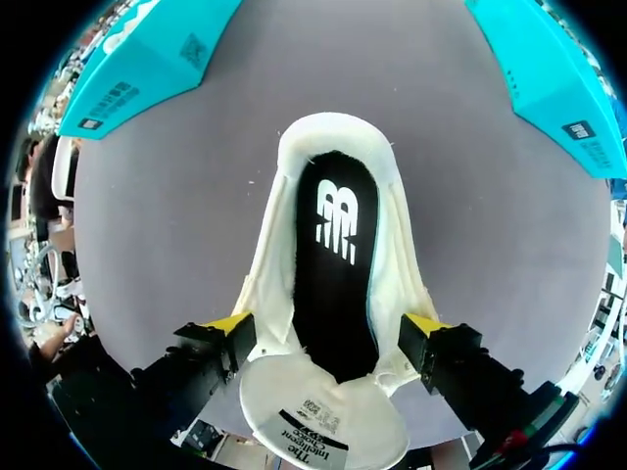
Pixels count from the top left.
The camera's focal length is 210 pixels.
The distance between the camera and the spot at pixel x=179, y=207 comes out to 8 in.
The spot at pixel x=221, y=124 lies at roughly 7 in from the camera.
From the lens, the spot at pixel x=185, y=305 is about 8 in away.
Measured from the camera, the spot at pixel x=191, y=126 is 7 in away.
Relative to the camera, the spot at pixel x=255, y=198 sits at a depth of 7 in.
The spot at pixel x=467, y=224 lies at roughly 7 in from the camera.
